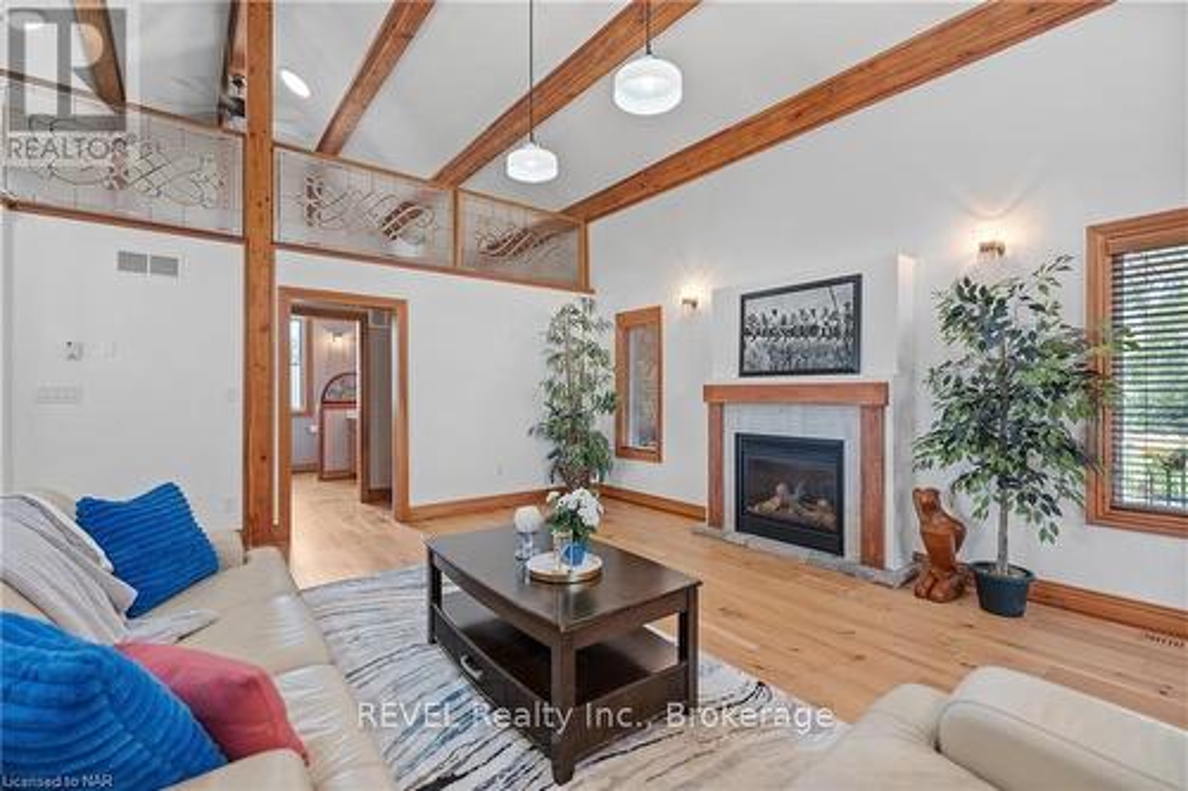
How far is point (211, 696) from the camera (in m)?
1.05
